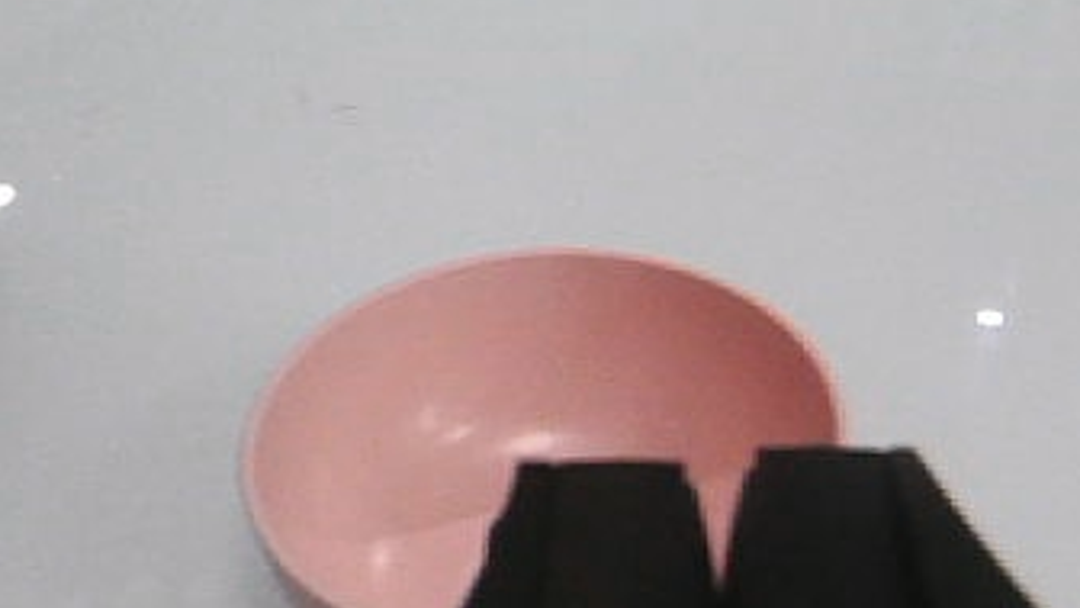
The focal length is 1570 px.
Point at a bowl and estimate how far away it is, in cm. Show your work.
Pixel: (393, 429)
Edge pixels: (253, 509), (808, 345)
Apparent size = √((808 − 253)² + (509 − 345)²) = 579 px
True size ≈ 13.0 cm
Depth = focal length × true size / apparent size = 1570 × 13.0 / 579 = 35.3 cm
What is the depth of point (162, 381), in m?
0.449
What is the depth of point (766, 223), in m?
0.525
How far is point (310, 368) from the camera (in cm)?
36.7
